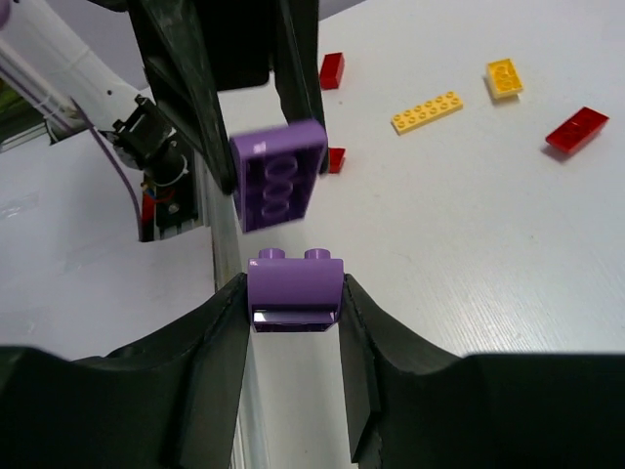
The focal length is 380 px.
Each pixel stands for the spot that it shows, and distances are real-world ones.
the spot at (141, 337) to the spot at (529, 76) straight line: 25.3 inches
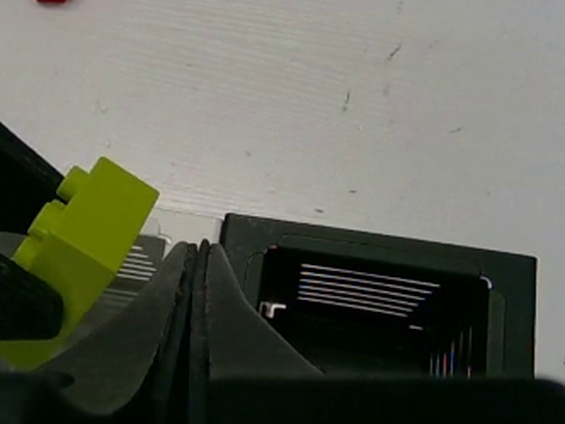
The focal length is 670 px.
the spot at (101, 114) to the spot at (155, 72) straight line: 1.7 inches
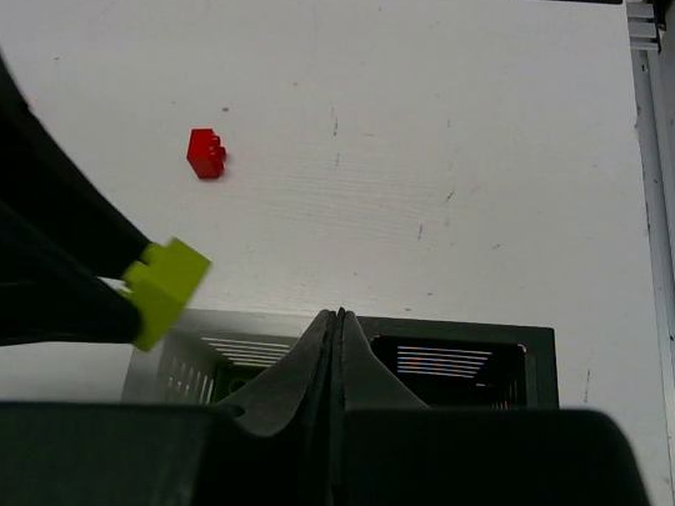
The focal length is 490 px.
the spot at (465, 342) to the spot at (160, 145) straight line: 14.3 inches
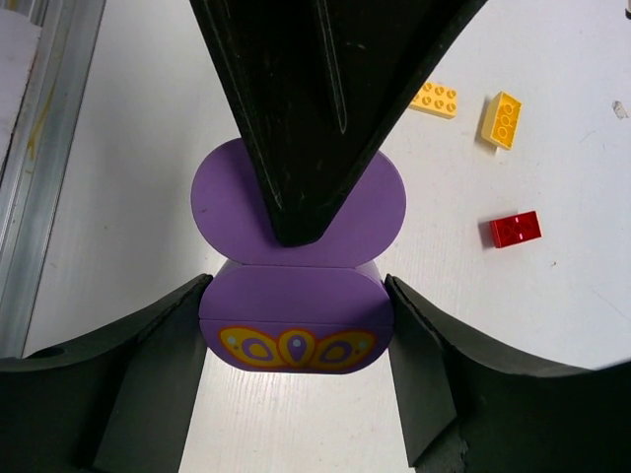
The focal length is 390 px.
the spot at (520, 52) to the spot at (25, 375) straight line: 23.5 inches
